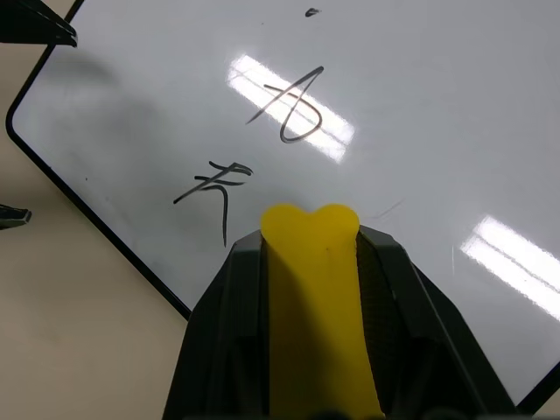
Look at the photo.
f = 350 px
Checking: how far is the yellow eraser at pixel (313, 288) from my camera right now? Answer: 88 mm from the camera.
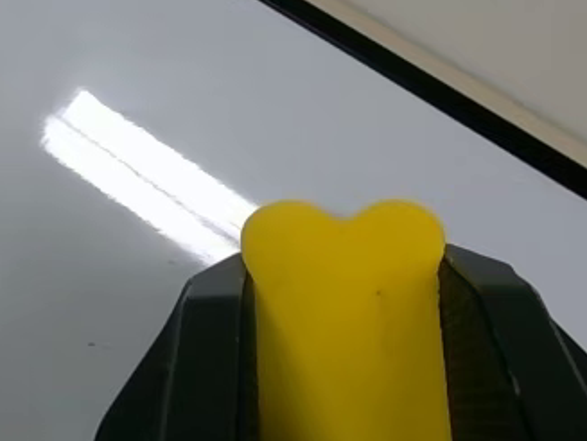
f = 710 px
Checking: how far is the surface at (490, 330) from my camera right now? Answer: 75 mm from the camera.
